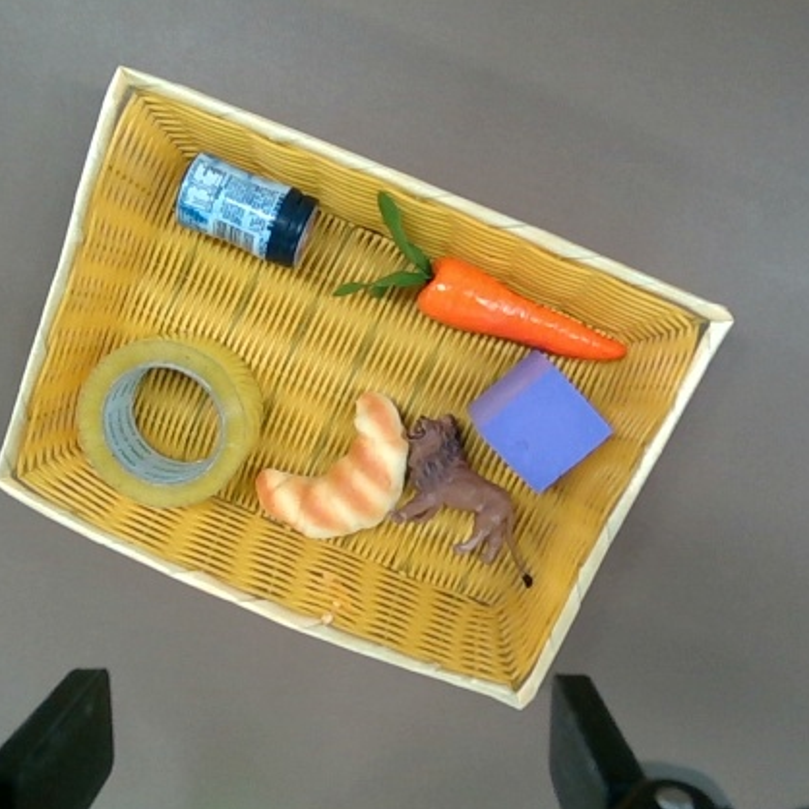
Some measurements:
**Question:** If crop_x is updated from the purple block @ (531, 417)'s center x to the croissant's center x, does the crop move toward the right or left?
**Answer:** left

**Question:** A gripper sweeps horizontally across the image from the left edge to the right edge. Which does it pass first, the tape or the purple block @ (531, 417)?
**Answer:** the tape

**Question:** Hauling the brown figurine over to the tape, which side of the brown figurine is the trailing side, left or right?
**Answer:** right

